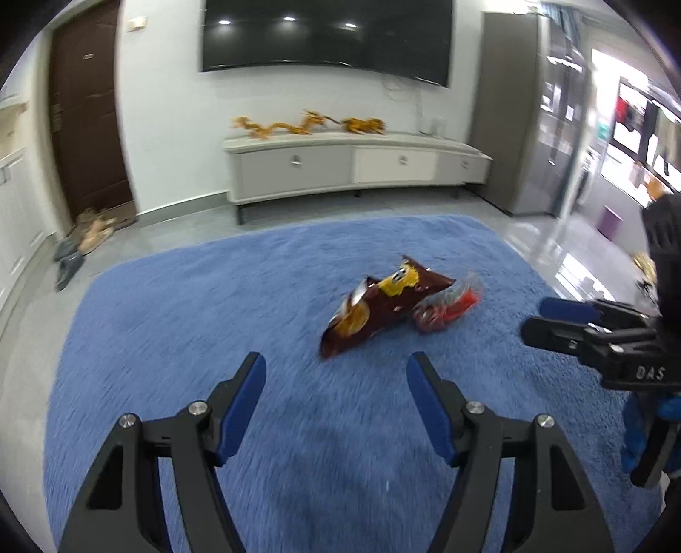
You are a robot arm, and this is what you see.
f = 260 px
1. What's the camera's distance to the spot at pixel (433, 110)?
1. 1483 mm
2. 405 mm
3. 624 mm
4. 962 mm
1.
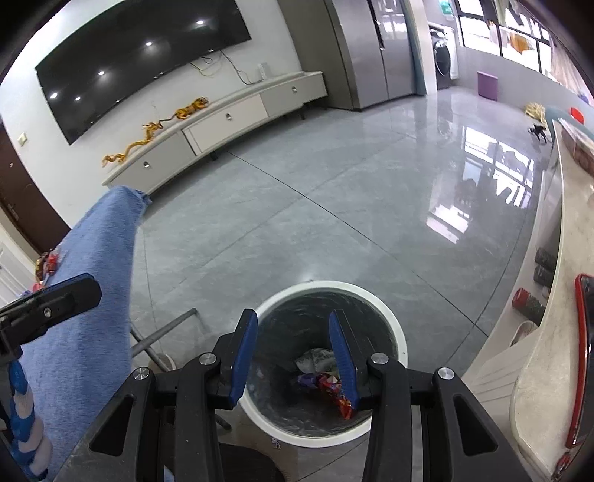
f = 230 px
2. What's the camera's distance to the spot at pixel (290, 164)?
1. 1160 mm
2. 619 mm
1.
